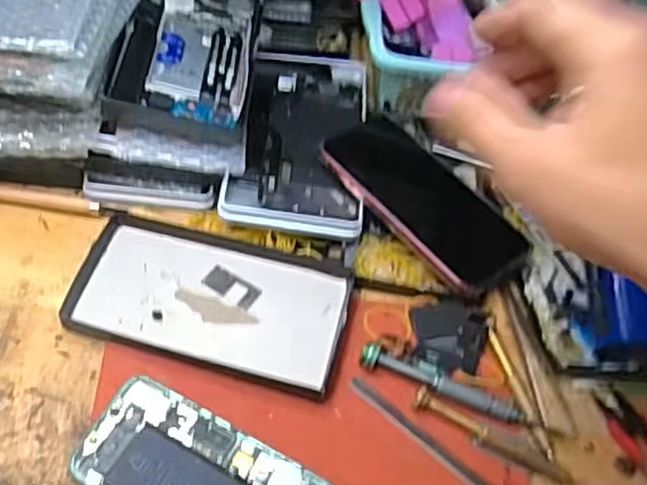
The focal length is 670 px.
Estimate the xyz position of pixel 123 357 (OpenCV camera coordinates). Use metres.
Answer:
(-0.128, 0.073, 0.405)

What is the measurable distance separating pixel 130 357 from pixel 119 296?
0.046m

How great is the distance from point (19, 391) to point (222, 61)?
0.274 m

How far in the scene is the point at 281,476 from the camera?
37.0cm

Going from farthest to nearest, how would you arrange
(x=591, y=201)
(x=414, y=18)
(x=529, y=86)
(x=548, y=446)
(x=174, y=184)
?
(x=414, y=18) → (x=174, y=184) → (x=548, y=446) → (x=529, y=86) → (x=591, y=201)

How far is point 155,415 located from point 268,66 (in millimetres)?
313

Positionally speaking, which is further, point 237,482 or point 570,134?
point 237,482

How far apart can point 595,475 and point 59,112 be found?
1.326 feet

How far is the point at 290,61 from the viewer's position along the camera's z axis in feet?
1.913

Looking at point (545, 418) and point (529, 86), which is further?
point (545, 418)

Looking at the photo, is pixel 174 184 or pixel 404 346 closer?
pixel 404 346

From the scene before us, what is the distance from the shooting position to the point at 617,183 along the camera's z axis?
0.265 meters

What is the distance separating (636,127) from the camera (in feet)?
0.872

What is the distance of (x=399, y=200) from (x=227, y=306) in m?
0.159

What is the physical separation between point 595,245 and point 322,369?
18.5cm

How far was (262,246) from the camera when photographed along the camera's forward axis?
0.479 m

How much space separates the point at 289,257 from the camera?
0.473 meters

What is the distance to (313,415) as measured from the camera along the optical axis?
0.403 m

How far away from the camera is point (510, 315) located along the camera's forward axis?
1.563ft

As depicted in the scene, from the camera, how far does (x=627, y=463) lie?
425 mm

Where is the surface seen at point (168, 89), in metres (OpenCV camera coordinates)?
(-0.110, -0.107, 0.462)

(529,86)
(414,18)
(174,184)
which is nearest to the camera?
(529,86)

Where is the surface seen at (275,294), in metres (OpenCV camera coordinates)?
(-0.034, 0.036, 0.447)
